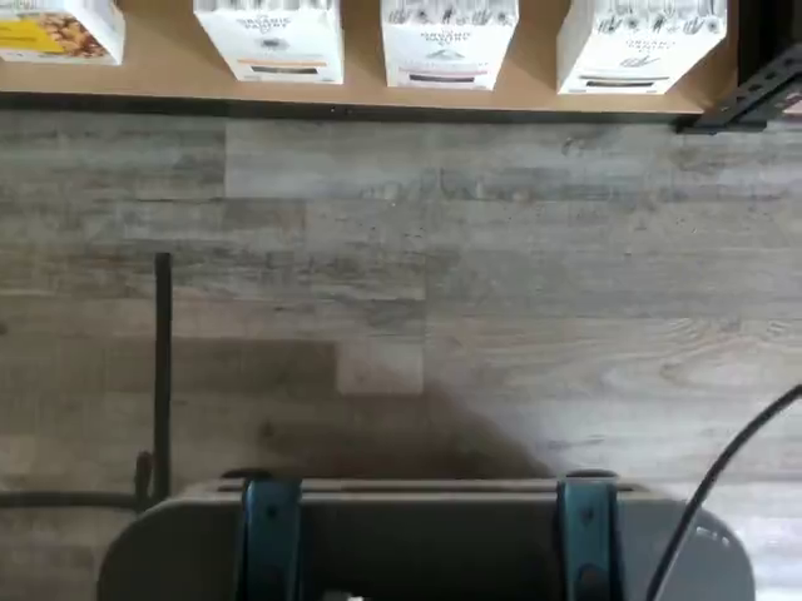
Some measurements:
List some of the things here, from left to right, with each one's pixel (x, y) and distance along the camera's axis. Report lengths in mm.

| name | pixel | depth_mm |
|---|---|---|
| yellow and white box | [260, 40] | 740 |
| white tea box | [442, 44] | 719 |
| white tea box | [605, 46] | 707 |

